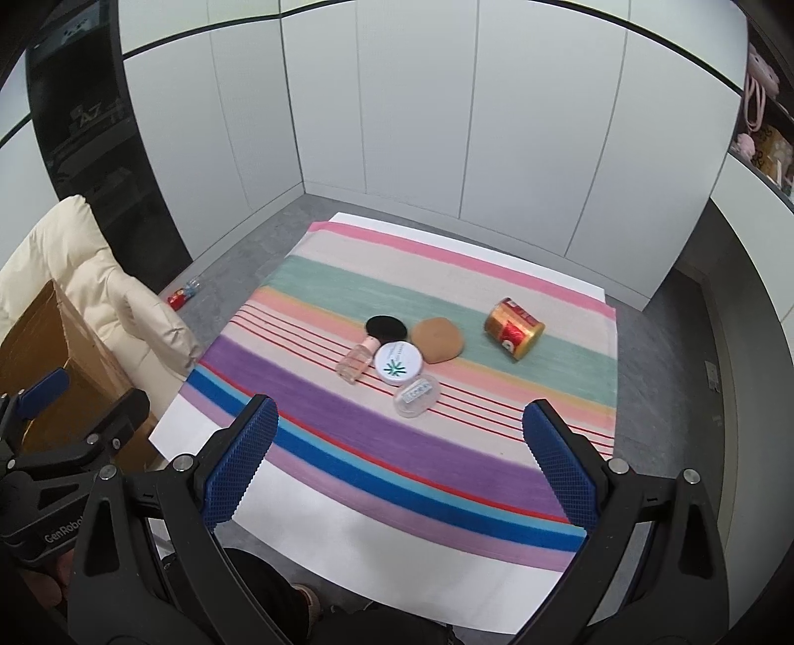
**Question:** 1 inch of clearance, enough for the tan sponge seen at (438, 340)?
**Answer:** no

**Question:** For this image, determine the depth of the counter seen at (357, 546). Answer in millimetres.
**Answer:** around 240 millimetres

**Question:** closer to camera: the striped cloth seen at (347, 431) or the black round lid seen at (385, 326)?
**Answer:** the striped cloth

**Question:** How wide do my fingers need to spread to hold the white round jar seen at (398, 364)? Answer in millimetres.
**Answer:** around 58 millimetres

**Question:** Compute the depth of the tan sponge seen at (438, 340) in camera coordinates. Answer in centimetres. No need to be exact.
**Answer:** around 39 centimetres

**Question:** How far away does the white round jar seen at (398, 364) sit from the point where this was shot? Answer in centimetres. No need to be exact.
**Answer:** around 36 centimetres

